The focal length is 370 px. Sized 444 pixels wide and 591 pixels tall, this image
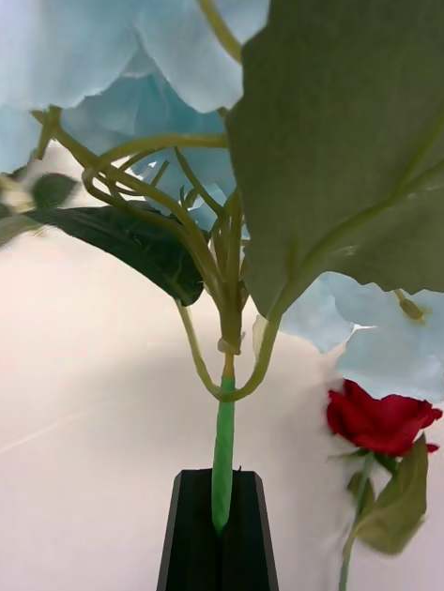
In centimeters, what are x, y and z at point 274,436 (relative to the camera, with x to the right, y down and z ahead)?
(4.3, 11.7, 30.3)

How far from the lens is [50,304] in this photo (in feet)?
0.925

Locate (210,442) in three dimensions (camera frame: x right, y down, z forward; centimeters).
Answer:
(-0.9, 11.6, 29.0)

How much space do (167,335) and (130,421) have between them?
0.072 m

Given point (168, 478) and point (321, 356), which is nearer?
point (168, 478)

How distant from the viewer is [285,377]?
0.317 metres

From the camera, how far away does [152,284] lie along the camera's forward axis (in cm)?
30.5

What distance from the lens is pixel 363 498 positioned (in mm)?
299

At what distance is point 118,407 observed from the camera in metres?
0.279

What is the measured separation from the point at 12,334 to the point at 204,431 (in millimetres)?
163

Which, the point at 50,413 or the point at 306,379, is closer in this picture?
the point at 50,413

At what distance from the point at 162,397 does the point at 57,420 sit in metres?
0.078

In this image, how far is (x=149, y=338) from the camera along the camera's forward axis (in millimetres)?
295

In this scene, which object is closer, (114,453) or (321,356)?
(114,453)

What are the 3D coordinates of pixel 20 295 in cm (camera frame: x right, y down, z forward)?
(-15.3, 0.0, 27.8)

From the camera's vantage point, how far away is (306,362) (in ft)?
1.064

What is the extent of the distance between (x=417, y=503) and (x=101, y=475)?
0.228m

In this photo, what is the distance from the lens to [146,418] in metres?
0.282

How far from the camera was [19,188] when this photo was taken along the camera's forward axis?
0.292 m

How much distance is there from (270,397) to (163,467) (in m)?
0.102

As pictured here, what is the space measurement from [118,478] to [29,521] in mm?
63
